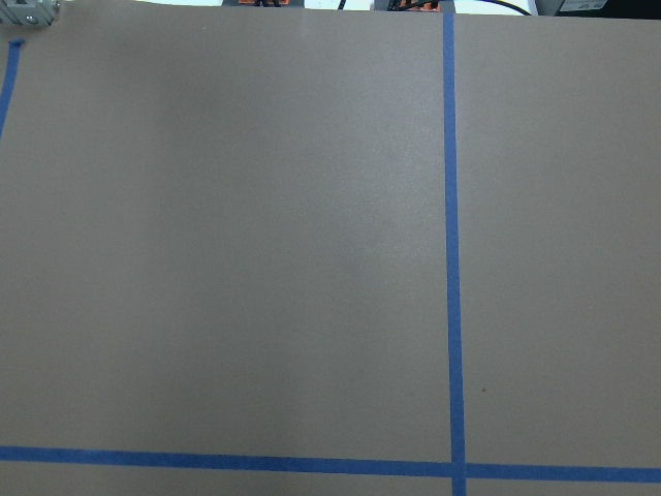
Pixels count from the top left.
Q1. Estimate how far from the lens the spot at <34, 431> is. Measure in cm.
A1. 35.3

Q2. Estimate how far from the lens the spot at <616, 69> is. Measure in cm.
A2. 43.6

Q3. Estimate how far from the lens the spot at <517, 149> is. Measure in cm.
A3. 41.5

Q4. Estimate how far from the lens the spot at <292, 353> is. Measure in cm.
A4. 36.8

Q5. Estimate how far from the lens the spot at <576, 358> is. Measure in cm.
A5. 36.8

Q6. Estimate how far from the lens the spot at <326, 372> is. Measure in cm.
A6. 36.5

Q7. Measure the straight-line distance from the spot at <576, 358> to the spot at <292, 353>. Measure in cm.
A7. 21.9

